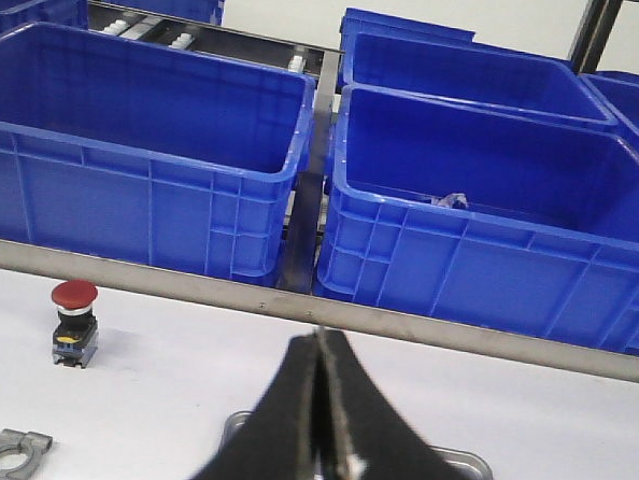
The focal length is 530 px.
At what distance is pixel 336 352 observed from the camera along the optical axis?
0.10m

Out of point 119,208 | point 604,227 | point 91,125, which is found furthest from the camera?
point 91,125

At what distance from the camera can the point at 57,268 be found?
23.94 inches

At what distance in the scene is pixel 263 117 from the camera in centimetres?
80.7

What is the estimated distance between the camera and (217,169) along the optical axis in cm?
52.0

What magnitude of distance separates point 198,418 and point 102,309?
0.18 metres

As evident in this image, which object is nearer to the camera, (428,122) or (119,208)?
(119,208)

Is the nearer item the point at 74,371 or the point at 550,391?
the point at 74,371

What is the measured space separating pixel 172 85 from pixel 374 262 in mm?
434

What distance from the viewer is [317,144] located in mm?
933

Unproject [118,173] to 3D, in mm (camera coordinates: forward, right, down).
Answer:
(538, -205, -68)

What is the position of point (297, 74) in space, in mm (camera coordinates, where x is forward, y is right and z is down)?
(773, -32, -242)

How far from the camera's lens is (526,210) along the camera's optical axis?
85.7cm

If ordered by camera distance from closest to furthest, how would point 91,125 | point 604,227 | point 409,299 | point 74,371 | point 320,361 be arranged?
point 320,361
point 74,371
point 409,299
point 604,227
point 91,125

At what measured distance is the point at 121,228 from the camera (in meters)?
0.58

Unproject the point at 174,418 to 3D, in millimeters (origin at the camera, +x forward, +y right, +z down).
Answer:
(469, -127, 156)

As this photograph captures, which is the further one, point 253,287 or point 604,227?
point 604,227

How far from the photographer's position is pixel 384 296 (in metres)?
0.61

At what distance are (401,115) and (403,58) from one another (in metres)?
0.30

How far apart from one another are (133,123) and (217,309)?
0.38 m

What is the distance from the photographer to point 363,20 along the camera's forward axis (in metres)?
1.70

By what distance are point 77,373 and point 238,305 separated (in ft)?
0.61

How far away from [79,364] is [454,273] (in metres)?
0.39
